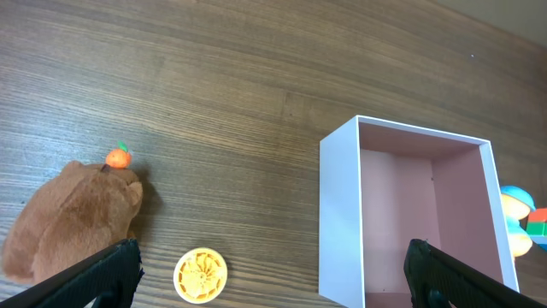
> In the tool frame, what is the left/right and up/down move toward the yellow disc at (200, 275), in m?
left 0.072 metres, down 0.152 metres
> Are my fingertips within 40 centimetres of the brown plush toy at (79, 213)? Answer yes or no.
yes
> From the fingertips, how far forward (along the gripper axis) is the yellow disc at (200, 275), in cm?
12.0 centimetres
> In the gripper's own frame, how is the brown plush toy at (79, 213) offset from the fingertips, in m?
left 0.147 metres, down 0.059 metres, forward 0.096 metres
